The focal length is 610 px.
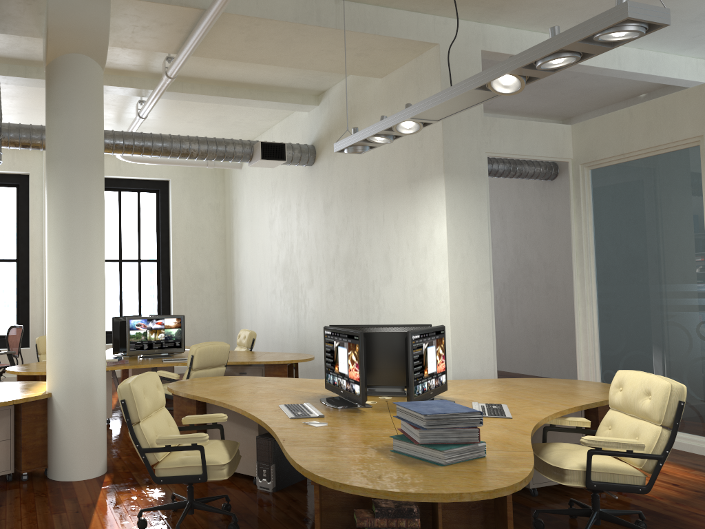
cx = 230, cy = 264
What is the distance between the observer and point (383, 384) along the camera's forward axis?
4859 mm

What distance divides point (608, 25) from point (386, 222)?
4244mm

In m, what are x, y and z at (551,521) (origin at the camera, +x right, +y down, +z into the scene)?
(2.15, 1.72, 4.09)

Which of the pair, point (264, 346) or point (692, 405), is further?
point (264, 346)

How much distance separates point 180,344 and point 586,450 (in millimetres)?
5332

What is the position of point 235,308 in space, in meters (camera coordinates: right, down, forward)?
(0.09, 0.88, 12.27)

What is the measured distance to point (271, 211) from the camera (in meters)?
10.5

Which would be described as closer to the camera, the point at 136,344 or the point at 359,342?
the point at 359,342

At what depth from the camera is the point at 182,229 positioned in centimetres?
1252

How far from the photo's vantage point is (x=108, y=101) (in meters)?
8.99

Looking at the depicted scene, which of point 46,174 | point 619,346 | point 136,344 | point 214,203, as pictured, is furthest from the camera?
point 214,203

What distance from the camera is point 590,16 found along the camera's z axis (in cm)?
648

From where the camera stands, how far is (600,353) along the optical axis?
669 centimetres

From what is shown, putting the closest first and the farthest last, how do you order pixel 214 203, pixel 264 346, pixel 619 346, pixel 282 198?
pixel 619 346
pixel 282 198
pixel 264 346
pixel 214 203

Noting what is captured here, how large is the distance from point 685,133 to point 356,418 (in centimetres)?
451

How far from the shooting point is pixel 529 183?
1116cm

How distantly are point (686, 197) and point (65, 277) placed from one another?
19.2 ft

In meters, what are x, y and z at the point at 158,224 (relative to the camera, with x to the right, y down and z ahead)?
(-1.51, -0.82, 12.67)

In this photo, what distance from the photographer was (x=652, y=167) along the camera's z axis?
614 centimetres

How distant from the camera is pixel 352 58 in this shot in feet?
22.1

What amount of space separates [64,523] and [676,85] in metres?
8.77

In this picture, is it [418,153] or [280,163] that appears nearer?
[418,153]

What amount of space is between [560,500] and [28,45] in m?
6.79
